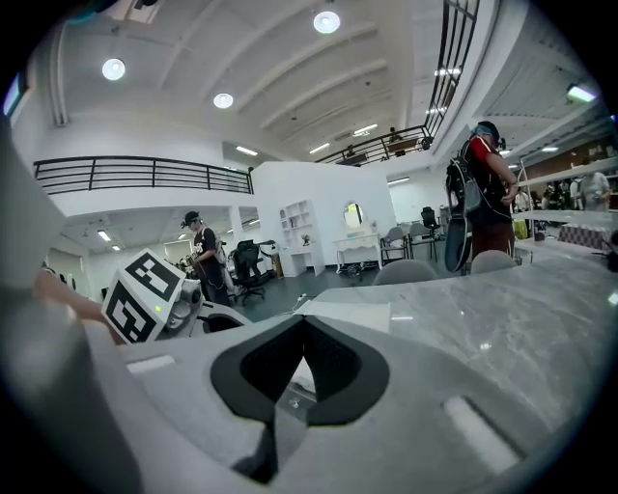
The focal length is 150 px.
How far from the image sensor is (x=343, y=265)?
3.365 metres

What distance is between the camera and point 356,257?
3.218 m

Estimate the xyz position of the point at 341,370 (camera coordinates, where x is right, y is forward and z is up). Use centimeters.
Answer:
(1.9, 6.6, -7.1)

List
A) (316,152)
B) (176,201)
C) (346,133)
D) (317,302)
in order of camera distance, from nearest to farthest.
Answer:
(317,302)
(176,201)
(346,133)
(316,152)

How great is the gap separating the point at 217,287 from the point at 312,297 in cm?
141.9

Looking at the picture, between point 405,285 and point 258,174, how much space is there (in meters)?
5.246

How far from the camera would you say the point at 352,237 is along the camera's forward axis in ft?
9.798

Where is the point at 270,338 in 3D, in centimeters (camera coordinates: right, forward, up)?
(-2.0, 7.1, -5.2)

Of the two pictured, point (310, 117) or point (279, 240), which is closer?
point (279, 240)

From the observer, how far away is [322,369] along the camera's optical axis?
0.079 metres

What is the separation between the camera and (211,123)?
3.686 metres

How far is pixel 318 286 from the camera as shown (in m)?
2.739

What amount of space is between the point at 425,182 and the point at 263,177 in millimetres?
5770

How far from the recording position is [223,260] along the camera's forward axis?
5.962ft

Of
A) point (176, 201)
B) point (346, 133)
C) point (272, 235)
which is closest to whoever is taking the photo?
point (176, 201)

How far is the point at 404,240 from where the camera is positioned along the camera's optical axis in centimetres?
243.7

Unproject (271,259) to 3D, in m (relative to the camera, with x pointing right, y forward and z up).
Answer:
(-0.971, 3.948, -0.418)

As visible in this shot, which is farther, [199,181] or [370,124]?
[370,124]

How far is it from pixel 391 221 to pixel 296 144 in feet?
21.727

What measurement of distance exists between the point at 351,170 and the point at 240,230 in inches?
141.32

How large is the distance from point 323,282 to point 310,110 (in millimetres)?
6644

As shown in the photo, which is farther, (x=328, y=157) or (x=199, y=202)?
(x=328, y=157)

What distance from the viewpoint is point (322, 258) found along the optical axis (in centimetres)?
373.1
